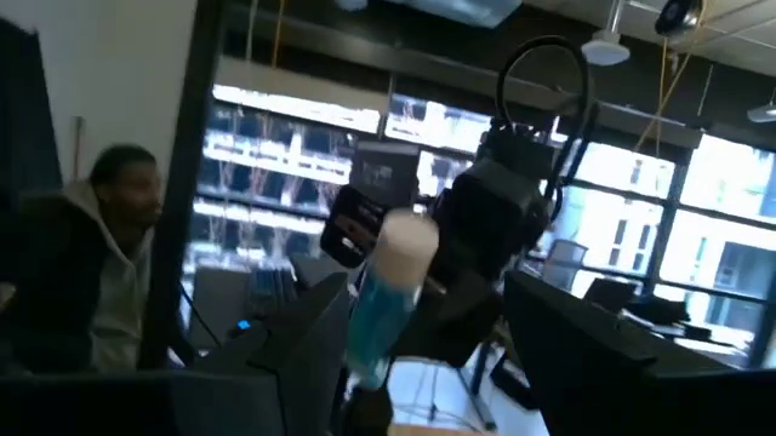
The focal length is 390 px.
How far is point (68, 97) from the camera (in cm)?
292.0
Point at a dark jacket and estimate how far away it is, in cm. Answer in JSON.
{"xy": [57, 244], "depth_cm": 108.5}
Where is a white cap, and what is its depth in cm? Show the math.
Pixel: (408, 240)
Edge pixels: (390, 284), (418, 214)
Apparent span = sqrt((418 - 390)^2 + (284 - 214)^2) = 75 px
Real span ≈ 2.8 cm
Distance = focal length * real span / apparent span = 390 * 2.8 / 75 = 14.6 cm
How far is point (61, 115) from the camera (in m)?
2.88
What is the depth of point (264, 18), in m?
3.28
